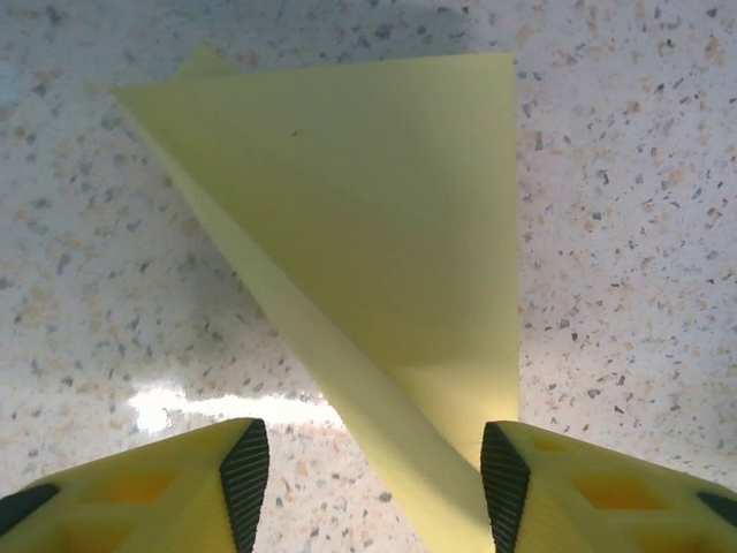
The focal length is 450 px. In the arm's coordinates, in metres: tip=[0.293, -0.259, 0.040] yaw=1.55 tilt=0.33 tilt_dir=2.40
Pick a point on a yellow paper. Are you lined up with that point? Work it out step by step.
Yellow paper: pixel (351, 187)
Going straight down, the gripper lands at: (353, 385)
Offset right in the image ~ 0.000 m
Offset up in the image ~ 0.051 m
Image right, in the arm's axes = (cos(yaw), sin(yaw)) = (cos(1.55), sin(1.55)) = (0.021, 1.000)
Image up, in the arm's axes = (-sin(yaw), cos(yaw)) = (-1.000, 0.021)
Move = offset right * image right + offset up * image up = 0.000 * (0.021, 1.000) + 0.051 * (-1.000, 0.021) = (-0.051, 0.001) m
New position = tip + move = (0.293, -0.259) + (-0.051, 0.001) = (0.242, -0.258) m
Length of the move = sqrt((-0.051)**2 + 0.001**2) = 0.051 m
Lined up (within 0.02 m)? 0.051 >= 0.02, so no
